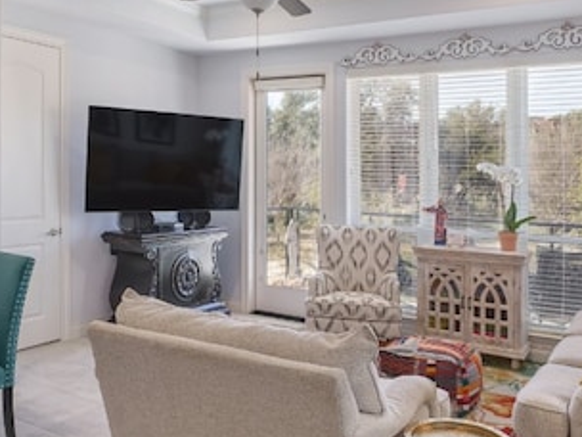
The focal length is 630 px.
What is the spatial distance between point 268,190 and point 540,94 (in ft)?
8.64

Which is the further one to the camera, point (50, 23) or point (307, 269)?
point (307, 269)

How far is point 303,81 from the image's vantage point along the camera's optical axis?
6012mm

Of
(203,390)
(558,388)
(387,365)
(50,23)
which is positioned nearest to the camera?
(203,390)

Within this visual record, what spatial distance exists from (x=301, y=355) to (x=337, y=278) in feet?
10.8

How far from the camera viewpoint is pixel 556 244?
5080 millimetres

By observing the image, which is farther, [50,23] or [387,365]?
[50,23]

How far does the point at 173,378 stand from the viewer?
2.35m

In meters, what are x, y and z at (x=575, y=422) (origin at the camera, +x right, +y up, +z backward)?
(1.12, -0.80, -2.59)

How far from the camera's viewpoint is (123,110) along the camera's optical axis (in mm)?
5046

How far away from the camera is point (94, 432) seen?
350 centimetres

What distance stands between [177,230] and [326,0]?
232 centimetres

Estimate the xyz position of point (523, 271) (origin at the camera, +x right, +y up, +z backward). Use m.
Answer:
(1.70, -0.38, -4.76)

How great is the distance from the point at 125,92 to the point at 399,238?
2.76m

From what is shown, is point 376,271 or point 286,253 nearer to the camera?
point 376,271

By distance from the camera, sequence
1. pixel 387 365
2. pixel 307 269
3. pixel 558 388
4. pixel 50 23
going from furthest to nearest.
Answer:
pixel 307 269
pixel 50 23
pixel 387 365
pixel 558 388

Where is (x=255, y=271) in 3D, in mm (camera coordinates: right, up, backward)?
(-367, -527, -6428)

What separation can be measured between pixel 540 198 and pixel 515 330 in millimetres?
1091

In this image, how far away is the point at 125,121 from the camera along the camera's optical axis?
508cm

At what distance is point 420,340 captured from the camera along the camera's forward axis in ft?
13.5

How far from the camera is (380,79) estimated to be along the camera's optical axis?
18.6 feet

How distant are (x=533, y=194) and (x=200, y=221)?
2.87 meters

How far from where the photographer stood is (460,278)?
4.99 meters
